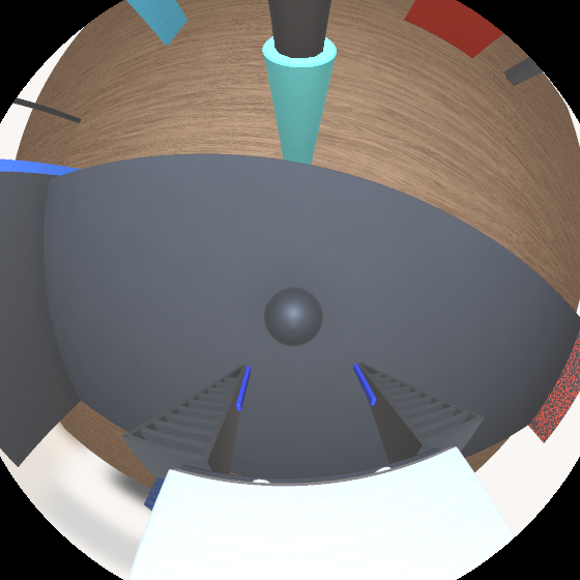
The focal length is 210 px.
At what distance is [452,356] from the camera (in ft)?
0.786

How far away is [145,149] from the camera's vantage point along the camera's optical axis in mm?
740

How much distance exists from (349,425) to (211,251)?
12.56 inches

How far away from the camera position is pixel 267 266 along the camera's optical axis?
0.214m

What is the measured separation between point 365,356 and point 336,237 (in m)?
0.148

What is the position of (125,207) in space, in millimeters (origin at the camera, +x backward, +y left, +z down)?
(-198, 215, -108)

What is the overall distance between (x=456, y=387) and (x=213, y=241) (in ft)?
1.446

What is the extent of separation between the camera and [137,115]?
0.671 m

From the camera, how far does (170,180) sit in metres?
0.191

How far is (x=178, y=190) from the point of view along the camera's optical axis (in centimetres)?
19.4

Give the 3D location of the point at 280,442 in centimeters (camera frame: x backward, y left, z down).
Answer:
(-28.9, 1.7, 26.0)

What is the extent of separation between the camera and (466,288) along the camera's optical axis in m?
0.212

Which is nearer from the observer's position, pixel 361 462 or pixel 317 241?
pixel 317 241

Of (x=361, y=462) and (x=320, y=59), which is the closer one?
(x=320, y=59)

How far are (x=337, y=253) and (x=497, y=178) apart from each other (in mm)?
1495

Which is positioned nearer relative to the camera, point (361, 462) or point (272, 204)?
point (272, 204)

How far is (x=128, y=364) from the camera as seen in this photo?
0.260 meters

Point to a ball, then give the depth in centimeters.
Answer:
(293, 316), 16.9 centimeters
